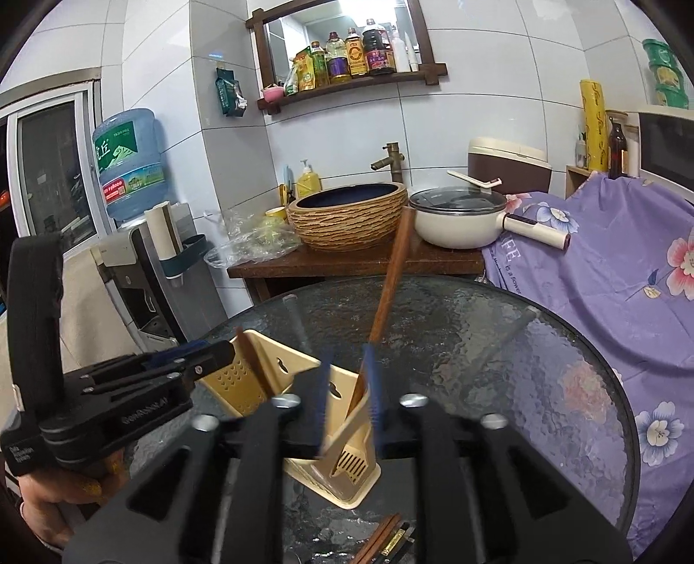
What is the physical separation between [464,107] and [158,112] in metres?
1.173

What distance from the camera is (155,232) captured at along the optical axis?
2.144ft

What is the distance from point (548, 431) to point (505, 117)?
3.414 ft

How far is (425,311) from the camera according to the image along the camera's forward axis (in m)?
0.480

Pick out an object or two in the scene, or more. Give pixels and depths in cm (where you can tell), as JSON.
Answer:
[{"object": "holder", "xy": [343, 460]}, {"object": "chopstick", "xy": [388, 286], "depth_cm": 14.8}, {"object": "table", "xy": [499, 347], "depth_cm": 35.6}]

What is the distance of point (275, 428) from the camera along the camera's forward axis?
0.208ft

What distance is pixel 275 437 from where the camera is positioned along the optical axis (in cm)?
6.0

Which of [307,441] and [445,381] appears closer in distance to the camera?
[307,441]

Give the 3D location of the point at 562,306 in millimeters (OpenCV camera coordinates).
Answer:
(504, 61, 470)

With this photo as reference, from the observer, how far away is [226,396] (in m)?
0.211

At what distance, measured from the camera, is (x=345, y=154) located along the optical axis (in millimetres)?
1010

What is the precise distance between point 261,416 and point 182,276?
0.873 m

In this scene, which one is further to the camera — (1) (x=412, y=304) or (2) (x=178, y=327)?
(2) (x=178, y=327)

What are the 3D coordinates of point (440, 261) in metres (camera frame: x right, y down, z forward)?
(0.233, -0.047, 0.635)

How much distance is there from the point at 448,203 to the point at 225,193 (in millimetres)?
724

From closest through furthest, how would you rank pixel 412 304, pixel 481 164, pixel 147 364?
1. pixel 147 364
2. pixel 412 304
3. pixel 481 164

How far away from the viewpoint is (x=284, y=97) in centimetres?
86.0

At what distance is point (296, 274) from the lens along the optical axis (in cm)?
77.1
